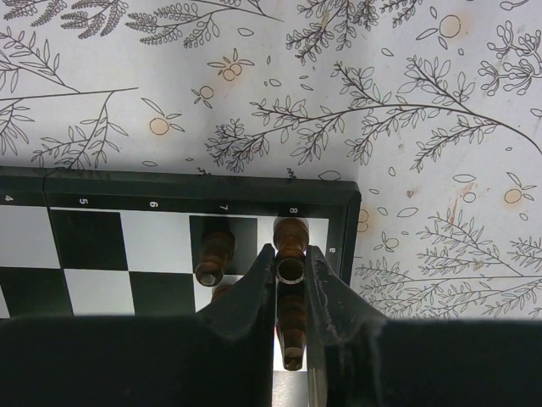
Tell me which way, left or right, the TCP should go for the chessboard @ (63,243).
left
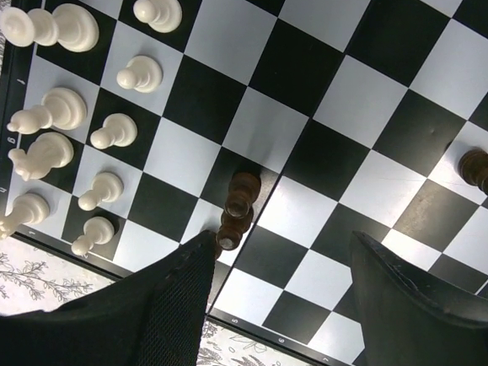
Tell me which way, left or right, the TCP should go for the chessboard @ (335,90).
right
